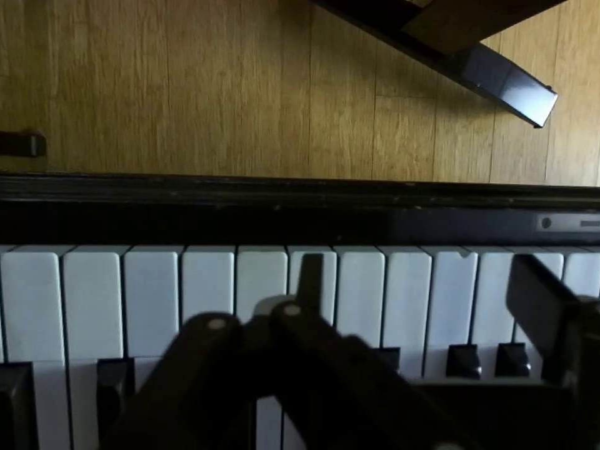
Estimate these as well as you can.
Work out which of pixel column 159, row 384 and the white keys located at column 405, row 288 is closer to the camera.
That's pixel column 159, row 384.
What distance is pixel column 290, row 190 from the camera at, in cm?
Estimated at 24 cm.
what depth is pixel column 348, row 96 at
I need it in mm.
934 mm or so.
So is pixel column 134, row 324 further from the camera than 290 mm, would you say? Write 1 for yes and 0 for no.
0
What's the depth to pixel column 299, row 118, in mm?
Its depth is about 929 mm.
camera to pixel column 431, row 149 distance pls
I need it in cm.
Approximately 97 cm.
